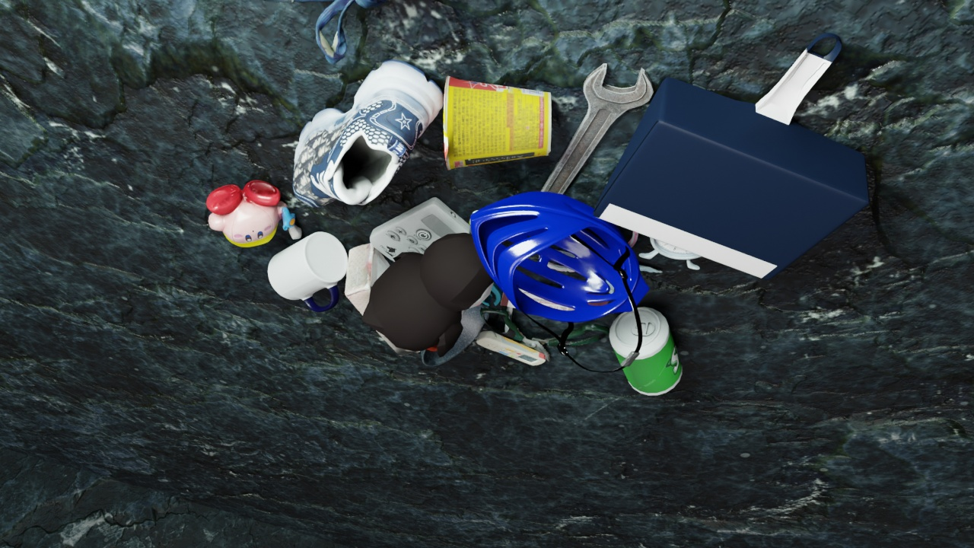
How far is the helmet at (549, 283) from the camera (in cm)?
83.0
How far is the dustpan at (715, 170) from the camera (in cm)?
74.2
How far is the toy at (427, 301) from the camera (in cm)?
94.6
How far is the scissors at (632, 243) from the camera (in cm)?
96.1
